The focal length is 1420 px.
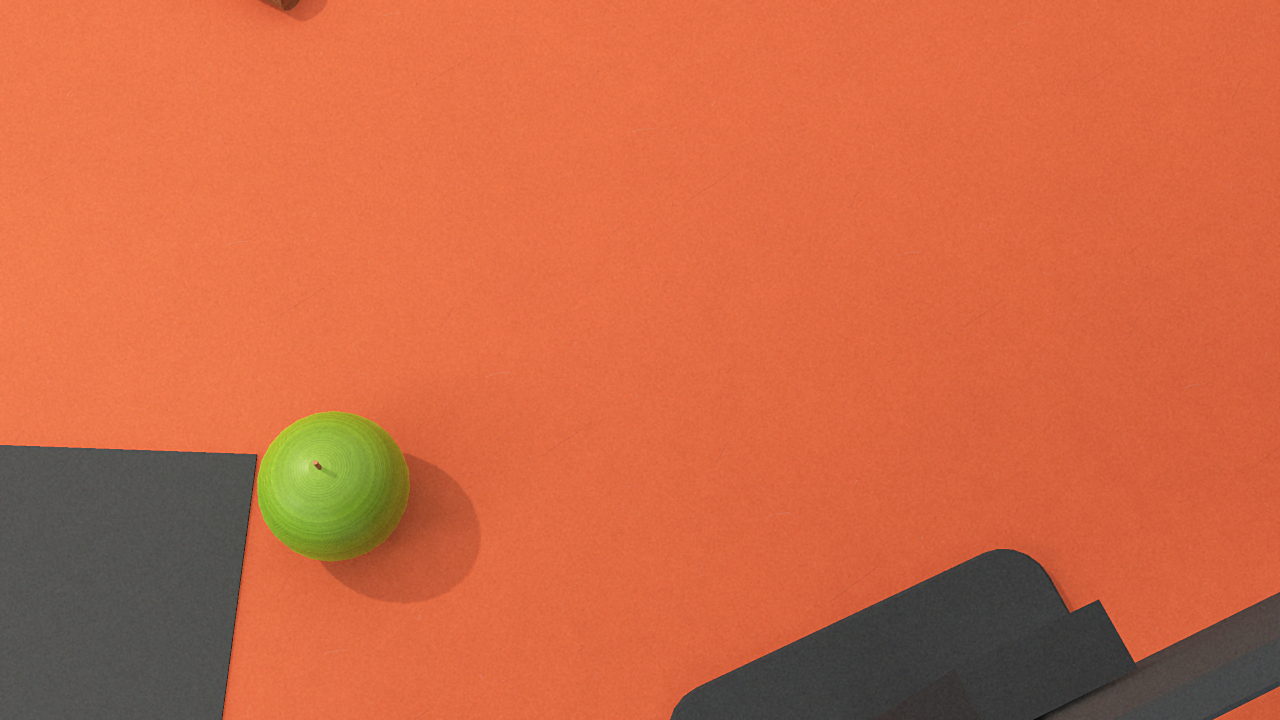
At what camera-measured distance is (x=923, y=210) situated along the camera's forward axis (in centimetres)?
83.2

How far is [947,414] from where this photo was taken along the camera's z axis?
79.0cm

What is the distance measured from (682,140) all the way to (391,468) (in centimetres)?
27.1

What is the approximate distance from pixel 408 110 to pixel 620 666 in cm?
35.4

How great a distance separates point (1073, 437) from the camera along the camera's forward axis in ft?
2.576

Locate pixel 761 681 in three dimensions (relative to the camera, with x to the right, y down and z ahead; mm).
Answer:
(62, 165, 731)

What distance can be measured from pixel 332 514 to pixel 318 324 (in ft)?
0.477

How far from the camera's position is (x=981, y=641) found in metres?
0.738

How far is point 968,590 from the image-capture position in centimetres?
74.6

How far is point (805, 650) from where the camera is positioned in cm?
73.6

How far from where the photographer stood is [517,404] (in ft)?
2.598

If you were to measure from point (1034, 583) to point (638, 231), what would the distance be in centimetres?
29.5

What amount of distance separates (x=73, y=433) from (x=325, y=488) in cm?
18.0

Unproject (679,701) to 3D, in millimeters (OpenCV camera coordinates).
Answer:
(20, 175, 729)

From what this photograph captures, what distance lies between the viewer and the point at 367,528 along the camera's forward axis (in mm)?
714

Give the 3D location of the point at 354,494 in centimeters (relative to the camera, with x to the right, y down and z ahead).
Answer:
(-14.2, 6.7, 70.6)

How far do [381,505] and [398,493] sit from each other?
0.013m

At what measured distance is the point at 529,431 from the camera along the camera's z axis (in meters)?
0.786

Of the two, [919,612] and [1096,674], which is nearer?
[1096,674]
